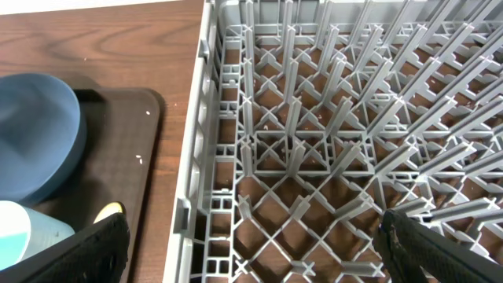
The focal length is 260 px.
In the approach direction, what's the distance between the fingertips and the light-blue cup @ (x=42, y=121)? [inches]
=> 10.9in
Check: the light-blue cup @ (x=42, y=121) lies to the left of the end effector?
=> yes
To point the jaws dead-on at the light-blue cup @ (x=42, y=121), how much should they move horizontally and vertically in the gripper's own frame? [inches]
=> 12.0in to the left, 2.3in down
